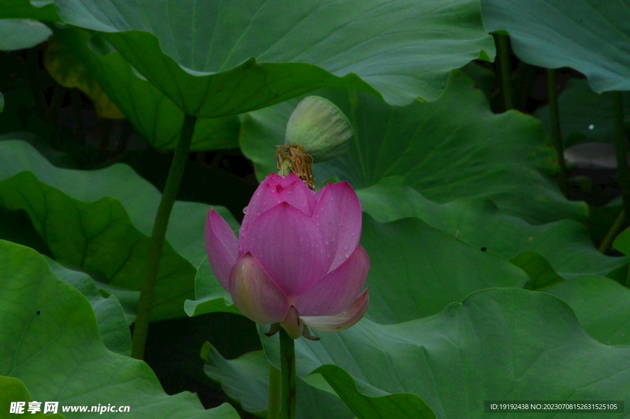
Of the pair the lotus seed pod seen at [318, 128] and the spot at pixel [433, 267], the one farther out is the spot at pixel [433, 267].
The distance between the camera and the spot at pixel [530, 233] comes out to 1.35m.
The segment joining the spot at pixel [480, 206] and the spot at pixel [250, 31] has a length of 0.40m.
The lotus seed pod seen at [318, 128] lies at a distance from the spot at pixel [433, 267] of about 0.26m.
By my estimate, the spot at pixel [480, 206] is 1.34m from the camera.
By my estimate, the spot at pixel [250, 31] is 1.23m from the camera.
